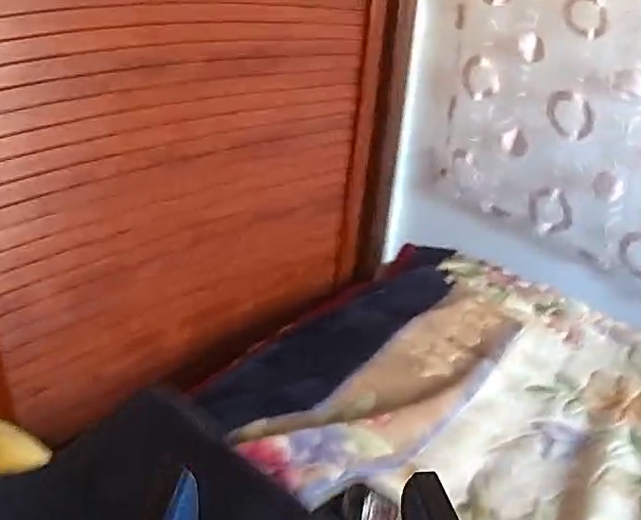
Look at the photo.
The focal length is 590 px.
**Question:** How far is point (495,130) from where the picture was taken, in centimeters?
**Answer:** roughly 184.1 centimeters

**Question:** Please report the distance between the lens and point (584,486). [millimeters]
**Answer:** roughly 675 millimeters

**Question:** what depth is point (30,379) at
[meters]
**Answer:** roughly 0.660 meters

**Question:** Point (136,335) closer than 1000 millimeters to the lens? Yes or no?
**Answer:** yes

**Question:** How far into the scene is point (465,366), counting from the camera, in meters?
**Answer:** roughly 0.837 meters

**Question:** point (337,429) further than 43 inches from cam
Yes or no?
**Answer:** no

